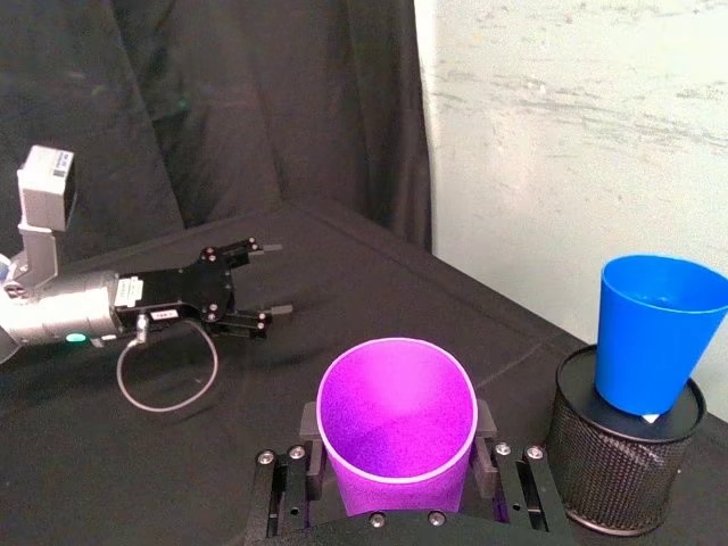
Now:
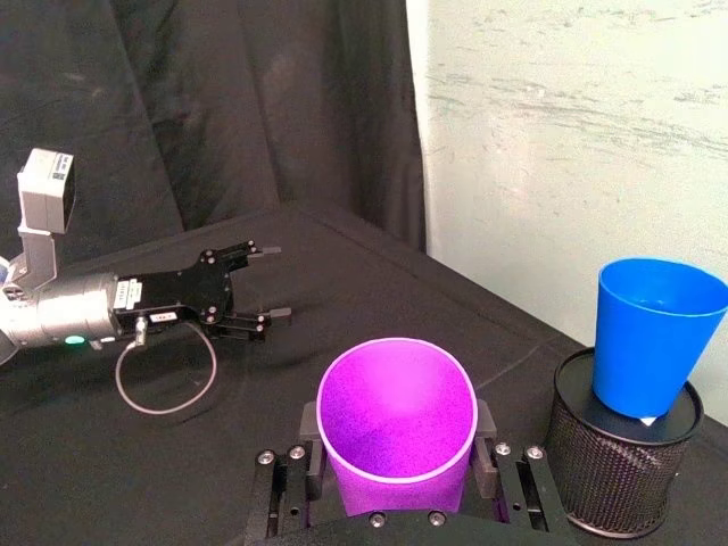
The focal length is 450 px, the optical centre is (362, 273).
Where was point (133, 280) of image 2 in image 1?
[134, 278]
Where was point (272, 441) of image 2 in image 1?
[272, 440]
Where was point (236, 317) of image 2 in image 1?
[237, 315]
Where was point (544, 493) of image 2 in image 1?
on the gripper
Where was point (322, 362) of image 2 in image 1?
[323, 360]
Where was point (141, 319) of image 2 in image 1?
[142, 316]
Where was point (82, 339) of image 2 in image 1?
[83, 337]
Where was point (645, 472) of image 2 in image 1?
[647, 469]
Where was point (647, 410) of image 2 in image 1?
[650, 407]
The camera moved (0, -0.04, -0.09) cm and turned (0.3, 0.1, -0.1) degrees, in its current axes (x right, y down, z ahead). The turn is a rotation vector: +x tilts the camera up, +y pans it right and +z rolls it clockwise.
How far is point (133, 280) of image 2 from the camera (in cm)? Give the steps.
Same point in image 1: (134, 278)
Lens distortion: small
With the camera's turn undone = (134, 278) rotated by (-0.3, -0.1, 0.1) degrees = (133, 280)
Disparity in x = 133 - 133 = 0 px, too small to triangulate
Depth by eye ≈ 39.7 cm
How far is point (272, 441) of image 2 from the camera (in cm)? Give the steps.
Same point in image 1: (272, 440)
Lens distortion: small
With the camera's turn undone = (272, 440) rotated by (-0.3, -0.1, 0.1) degrees = (271, 443)
Disparity in y = 443 - 441 = 2 px, too small to triangulate
Depth by eye ≈ 39.0 cm
